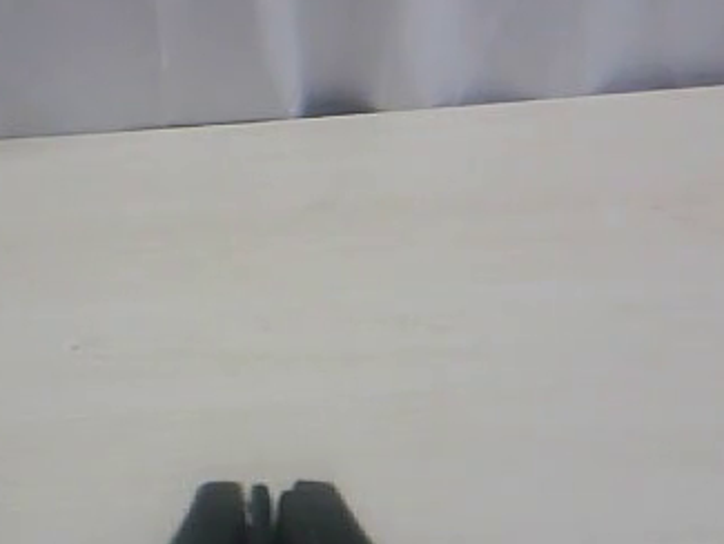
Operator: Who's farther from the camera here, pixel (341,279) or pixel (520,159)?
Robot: Farther: pixel (520,159)
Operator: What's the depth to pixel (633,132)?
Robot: 64.2 cm or so.
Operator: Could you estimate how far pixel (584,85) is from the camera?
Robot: Depth: 68.9 cm.
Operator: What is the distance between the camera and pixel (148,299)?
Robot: Somewhere near 51.4 cm.
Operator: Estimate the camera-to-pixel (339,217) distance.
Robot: It's 57.4 cm away.
